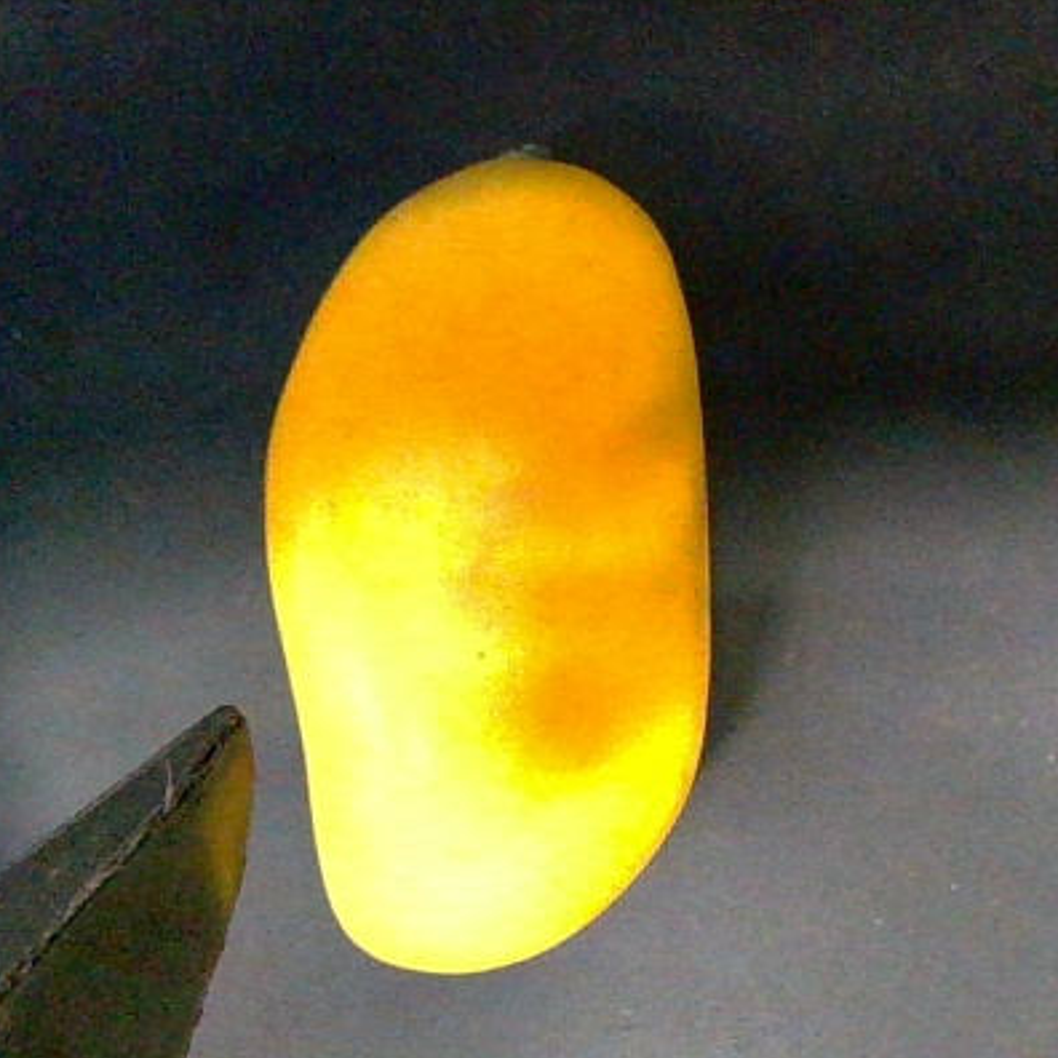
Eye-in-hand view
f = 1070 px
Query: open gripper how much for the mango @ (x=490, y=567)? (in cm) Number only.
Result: 5.7
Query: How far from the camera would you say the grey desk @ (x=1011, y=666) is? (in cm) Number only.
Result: 16.2
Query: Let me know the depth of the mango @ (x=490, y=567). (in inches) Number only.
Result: 4.8
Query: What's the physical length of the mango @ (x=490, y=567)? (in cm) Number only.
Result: 10.9
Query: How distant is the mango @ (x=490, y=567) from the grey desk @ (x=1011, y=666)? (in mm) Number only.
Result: 86
